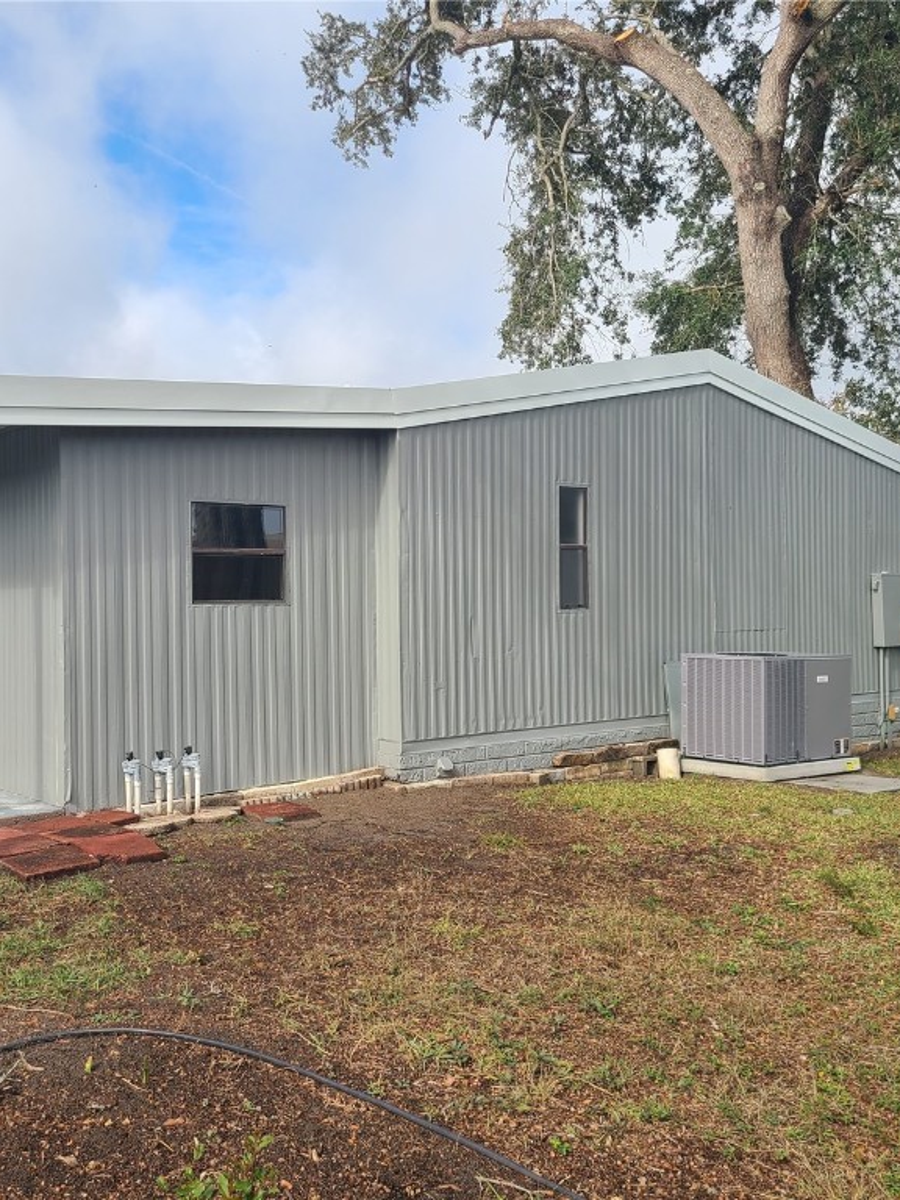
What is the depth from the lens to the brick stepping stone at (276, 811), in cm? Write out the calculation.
Edges: (241, 812), (320, 813)
Real size across the view ≈ 47.5 cm
Size in the image = √((320 − 241)² + (813 − 812)²) = 79 px
Focal length ≈ 1200 px
Distance = focal length × real size / size in the image = 1200 × 47.5 / 79 = 721.5 cm
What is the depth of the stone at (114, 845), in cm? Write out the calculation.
Edges: (62, 836), (166, 855)
Real size across the view ≈ 54.8 cm
Size in the image = √((166 − 62)² + (855 − 836)²) = 106 px
Distance = focal length × real size / size in the image = 1200 × 54.8 / 106 = 620.4 cm
